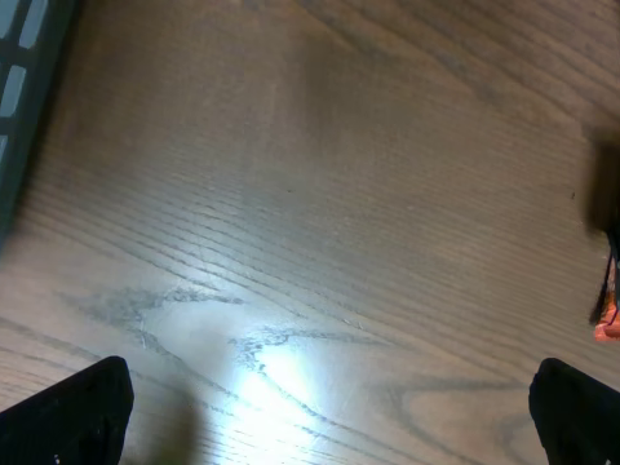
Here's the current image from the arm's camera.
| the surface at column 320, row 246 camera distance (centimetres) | 28.9 |
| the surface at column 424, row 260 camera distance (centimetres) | 29.2 |
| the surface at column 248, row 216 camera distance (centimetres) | 28.4 |
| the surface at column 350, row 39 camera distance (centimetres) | 26.4 |
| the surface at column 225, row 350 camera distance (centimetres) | 30.1 |
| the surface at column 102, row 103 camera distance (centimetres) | 26.9 |
